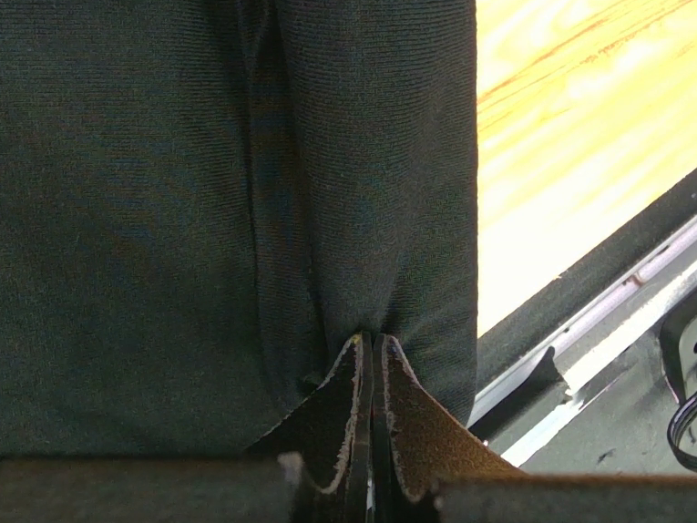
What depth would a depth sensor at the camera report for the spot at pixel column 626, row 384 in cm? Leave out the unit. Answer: 22.8
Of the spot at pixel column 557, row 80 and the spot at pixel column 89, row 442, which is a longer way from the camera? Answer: spot at pixel column 557, row 80
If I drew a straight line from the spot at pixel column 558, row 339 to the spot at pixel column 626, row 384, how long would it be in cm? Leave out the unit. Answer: 3.6
